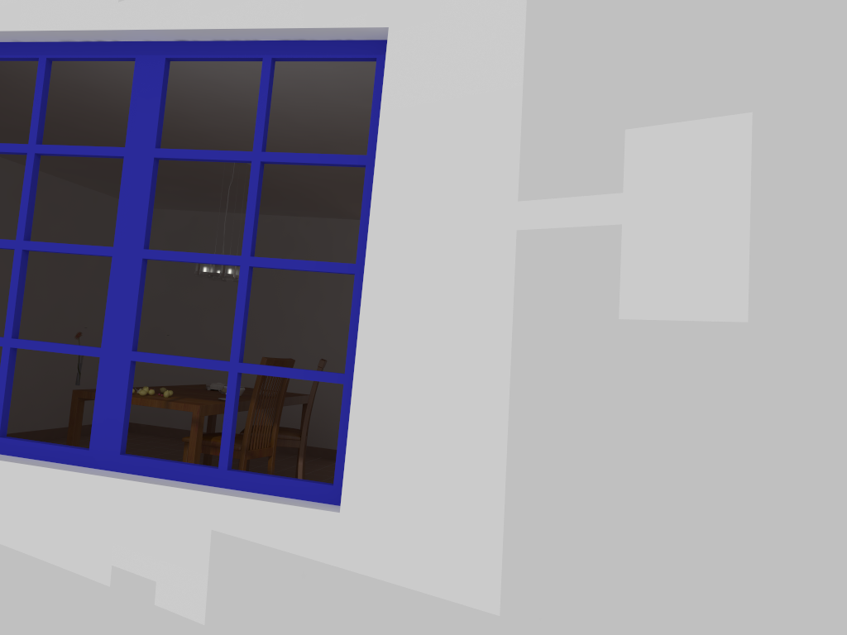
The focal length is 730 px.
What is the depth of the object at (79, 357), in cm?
499.8
